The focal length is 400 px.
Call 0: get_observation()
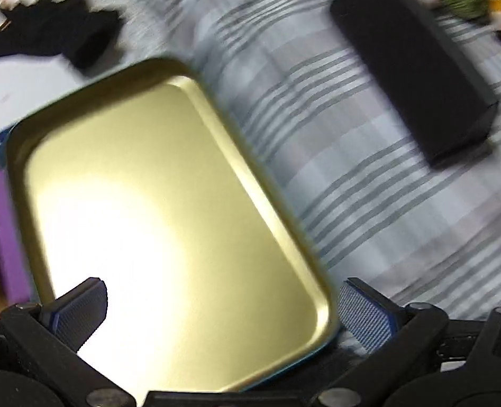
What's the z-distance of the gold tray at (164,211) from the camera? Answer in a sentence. The distance from the camera to the gold tray at (164,211) is 31.8 centimetres.
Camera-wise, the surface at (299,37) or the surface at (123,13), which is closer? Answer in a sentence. The nearer to the camera, of the surface at (299,37) and the surface at (123,13), is the surface at (299,37).
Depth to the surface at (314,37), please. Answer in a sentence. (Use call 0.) From the look of it, the surface at (314,37) is 30.1 centimetres from the camera.
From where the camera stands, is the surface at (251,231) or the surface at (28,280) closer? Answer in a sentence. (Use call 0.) Comparing how far the surface at (251,231) and the surface at (28,280) are from the camera, the nearer is the surface at (28,280).
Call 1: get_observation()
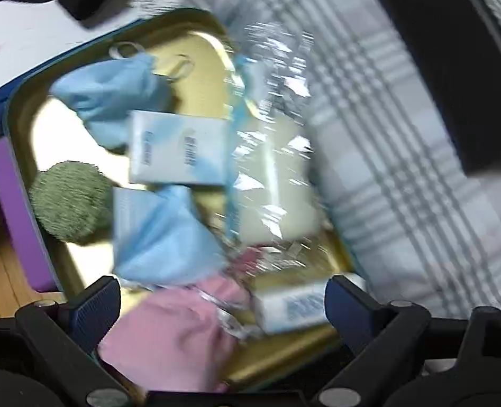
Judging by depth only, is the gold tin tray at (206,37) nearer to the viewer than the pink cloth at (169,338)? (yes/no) no
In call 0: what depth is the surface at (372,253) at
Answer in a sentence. The surface at (372,253) has a depth from the camera of 25.1 centimetres.
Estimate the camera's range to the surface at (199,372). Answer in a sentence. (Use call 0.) The surface at (199,372) is at a depth of 26.6 centimetres.
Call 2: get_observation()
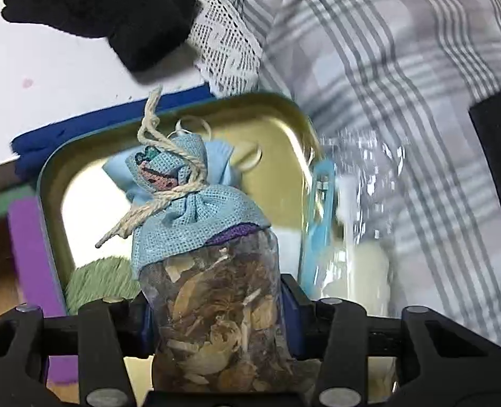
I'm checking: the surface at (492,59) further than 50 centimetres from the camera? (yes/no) no
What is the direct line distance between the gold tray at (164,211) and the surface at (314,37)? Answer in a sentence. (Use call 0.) The gold tray at (164,211) and the surface at (314,37) sit about 18.9 centimetres from each other.
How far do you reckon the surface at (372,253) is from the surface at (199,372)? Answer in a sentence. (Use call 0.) The Euclidean distance from the surface at (372,253) to the surface at (199,372) measures 14.7 centimetres.
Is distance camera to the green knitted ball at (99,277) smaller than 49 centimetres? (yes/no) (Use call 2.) yes
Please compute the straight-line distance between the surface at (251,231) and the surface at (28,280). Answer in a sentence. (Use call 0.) Going straight from the surface at (251,231) to the surface at (28,280) covers 17.7 centimetres.
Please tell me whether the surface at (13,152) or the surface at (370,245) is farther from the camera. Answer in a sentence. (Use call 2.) Of the surface at (13,152) and the surface at (370,245), the camera is farther from the surface at (13,152).
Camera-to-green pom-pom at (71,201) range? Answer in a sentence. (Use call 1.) The z-distance from the camera to the green pom-pom at (71,201) is 25.0 centimetres.
